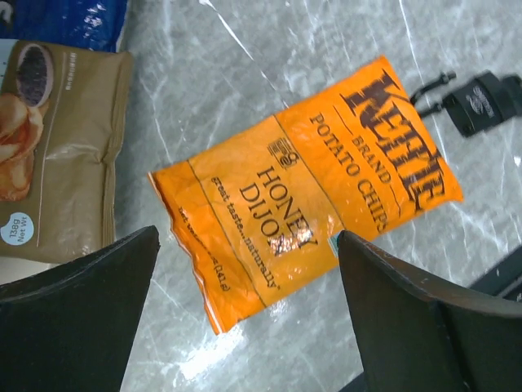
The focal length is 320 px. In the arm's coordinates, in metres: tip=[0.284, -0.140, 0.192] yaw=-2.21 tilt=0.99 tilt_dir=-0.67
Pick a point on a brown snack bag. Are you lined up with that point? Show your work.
Brown snack bag: at (58, 154)
Going straight down, the gripper lands at: (247, 234)
Offset right in the image ≈ -0.159 m
Offset up in the image ≈ 0.064 m
Image right, in the arm's axes = (cos(yaw), sin(yaw)) = (cos(-2.21), sin(-2.21)) = (-0.597, -0.803)
Image up, in the arm's axes = (-sin(yaw), cos(yaw)) = (0.803, -0.597)
Move = offset right × image right + offset up × image up = -0.159 × (-0.597, -0.803) + 0.064 × (0.803, -0.597) = (0.146, 0.089) m
Goal = tip + move = (0.284, -0.140) + (0.146, 0.089) = (0.430, -0.051) m
Distance to move = √(0.146² + 0.089²) = 0.171 m
Lined up (within 0.02 m)? 0.171 ≥ 0.02, so no
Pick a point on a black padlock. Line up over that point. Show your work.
Black padlock: at (481, 99)
Going straight down, the gripper lands at: (247, 234)
Offset right in the image ≈ 0.237 m
Offset up in the image ≈ 0.139 m
Image right, in the arm's axes = (cos(yaw), sin(yaw)) = (cos(-2.21), sin(-2.21)) = (-0.597, -0.803)
Image up, in the arm's axes = (-sin(yaw), cos(yaw)) = (0.803, -0.597)
Move = offset right × image right + offset up × image up = 0.237 × (-0.597, -0.803) + 0.139 × (0.803, -0.597) = (-0.030, -0.273) m
Goal = tip + move = (0.284, -0.140) + (-0.030, -0.273) = (0.254, -0.413) m
Distance to move = √((-0.030)² + (-0.273)²) = 0.275 m
Lined up to begin with (within 0.02 m)? 0.275 ≥ 0.02, so no
